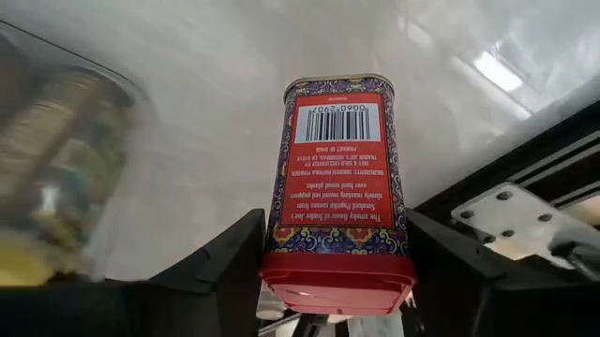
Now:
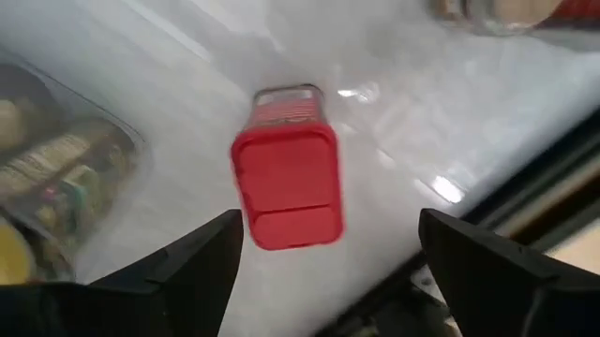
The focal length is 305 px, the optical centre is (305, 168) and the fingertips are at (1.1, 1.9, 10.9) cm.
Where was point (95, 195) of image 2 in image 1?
[97, 166]
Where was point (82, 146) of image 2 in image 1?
[66, 114]
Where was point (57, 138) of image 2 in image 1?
[32, 108]
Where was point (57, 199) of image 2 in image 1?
[51, 194]
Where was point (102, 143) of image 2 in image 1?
[89, 105]
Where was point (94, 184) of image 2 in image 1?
[92, 158]
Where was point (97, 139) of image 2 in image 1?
[81, 100]
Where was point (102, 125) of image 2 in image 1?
[84, 80]
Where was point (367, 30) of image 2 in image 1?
out of view
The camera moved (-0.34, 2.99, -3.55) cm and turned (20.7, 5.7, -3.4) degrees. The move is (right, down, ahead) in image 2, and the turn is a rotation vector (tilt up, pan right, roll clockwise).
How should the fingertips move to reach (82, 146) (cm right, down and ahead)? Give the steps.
Same point in image 1: (66, 114)
Lens distortion: small
Without the rotation = (66, 114) rotated by (-20.7, -5.7, 3.4) degrees = (15, 209)
Shift in x = 15 - 82 = -67 px
Pixels from centre = 15 - 305 = -290 px
Depth = (focal length * move right - pixels from centre * move ahead) / shift = (305 * (-0.34) - (-290) * (-3.55)) / (-67) = (-103.7 - 1029.5) / (-67) = -1133.2 / (-67) = 16.9 cm
Right of the camera ≈ -12.5 cm
Down from the camera ≈ -1.3 cm
From the fingertips = (right, down, depth) - fingertips = (-12.5, -1.3, 16.9) - (1.1, 1.9, 10.9) = (-13.6, -3.2, 6.0) cm
Would closing now pinch that exact spot? no
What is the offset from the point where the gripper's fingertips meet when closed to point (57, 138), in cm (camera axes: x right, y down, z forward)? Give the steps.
Same point in image 1: (32, 108)
Lens distortion: small
Without the rotation = (32, 108) rotated by (-20.7, -5.7, 3.4) degrees = (-22, 200)
Shift in x = -22 - 57 = -79 px
Pixels from centre = -22 - 305 = -327 px
Depth = (focal length * move right - pixels from centre * move ahead) / shift = (305 * (-0.34) - (-327) * (-3.55)) / (-79) = (-103.7 - 1160.85) / (-79) = -1264.55 / (-79) = 16.0 cm
Right of the camera ≈ -13.2 cm
Down from the camera ≈ -1.6 cm
From the fingertips = (right, down, depth) - fingertips = (-13.2, -1.6, 16.0) - (1.1, 1.9, 10.9) = (-14.3, -3.5, 5.1) cm
Would closing now pinch that exact spot? no
